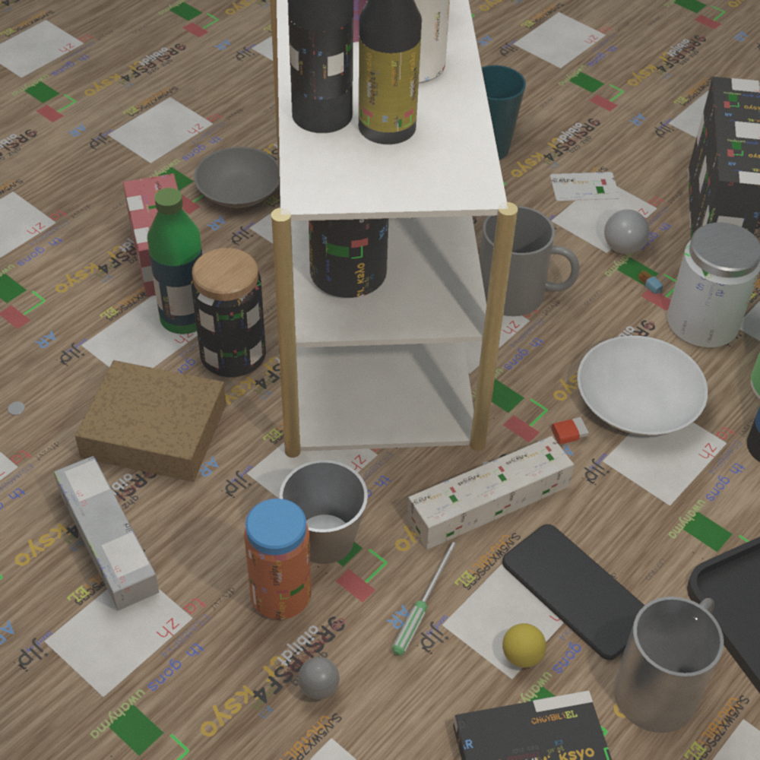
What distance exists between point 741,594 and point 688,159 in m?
0.699

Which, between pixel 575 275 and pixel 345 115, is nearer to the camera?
pixel 345 115

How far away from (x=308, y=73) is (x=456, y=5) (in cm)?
27.5

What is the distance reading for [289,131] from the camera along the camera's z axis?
4.063 feet

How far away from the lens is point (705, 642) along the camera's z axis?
1.197 metres

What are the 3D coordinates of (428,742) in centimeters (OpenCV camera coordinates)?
(4.5, 34.1, 120.8)

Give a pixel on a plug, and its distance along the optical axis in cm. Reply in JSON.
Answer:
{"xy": [650, 282], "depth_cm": 159.6}

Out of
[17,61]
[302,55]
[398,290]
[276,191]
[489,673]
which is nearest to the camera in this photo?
[302,55]

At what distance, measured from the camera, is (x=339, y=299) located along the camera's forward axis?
1.333 m

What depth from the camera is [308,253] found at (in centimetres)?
137.7

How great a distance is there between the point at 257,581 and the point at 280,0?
2.039ft

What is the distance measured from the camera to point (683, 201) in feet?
5.629

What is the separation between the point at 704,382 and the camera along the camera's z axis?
1464 millimetres

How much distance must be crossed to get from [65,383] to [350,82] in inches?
20.39

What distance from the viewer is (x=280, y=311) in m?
1.246

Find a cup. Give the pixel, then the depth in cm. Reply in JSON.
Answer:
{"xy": [327, 506], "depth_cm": 136.1}

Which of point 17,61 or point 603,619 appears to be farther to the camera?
point 17,61

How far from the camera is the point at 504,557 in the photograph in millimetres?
1334

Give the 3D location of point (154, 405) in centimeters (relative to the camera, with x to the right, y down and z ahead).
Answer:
(-24.9, 2.8, 141.4)
